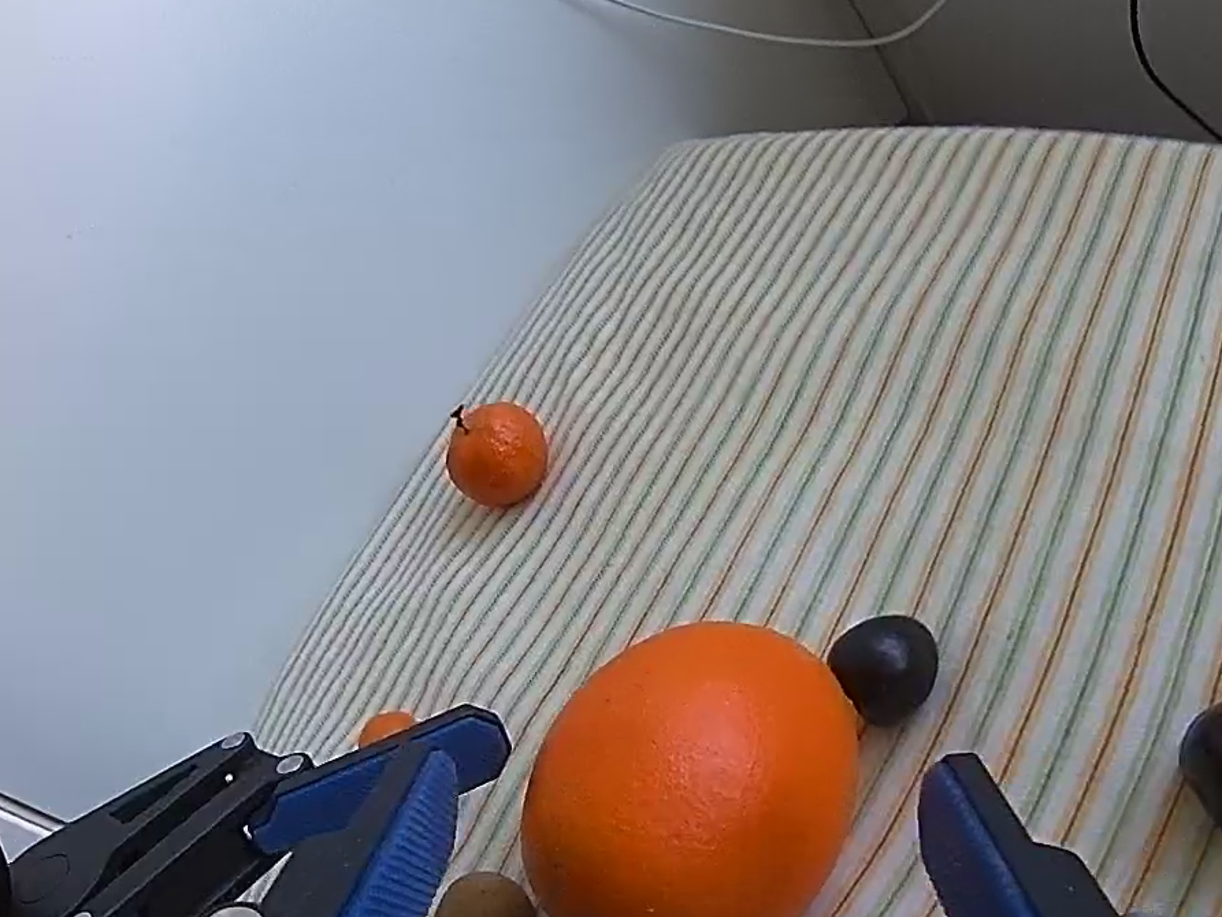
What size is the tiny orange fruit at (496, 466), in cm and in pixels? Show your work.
Real span ~ 3.6 cm
Edges: (496, 403), (496, 507)
Apparent span = 507 - 403 = 104 px
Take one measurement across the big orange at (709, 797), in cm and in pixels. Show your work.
Real span ~ 5.9 cm
Edges: (547, 736), (839, 847)
Apparent span = sqrt((839 - 547)**2 + (847 - 736)**2) = 312 px
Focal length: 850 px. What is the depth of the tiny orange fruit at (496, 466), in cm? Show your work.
Distance from the camera = focal length * real span / apparent span = 850 * 3.6 / 104 = 29.4 cm
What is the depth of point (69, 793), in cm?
27.7
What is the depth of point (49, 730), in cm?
26.7
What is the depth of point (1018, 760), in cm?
16.1
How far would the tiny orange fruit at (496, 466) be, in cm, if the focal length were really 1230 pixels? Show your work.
Distance from the camera = focal length * real span / apparent span = 1230 * 3.6 / 104 = 42.6 cm
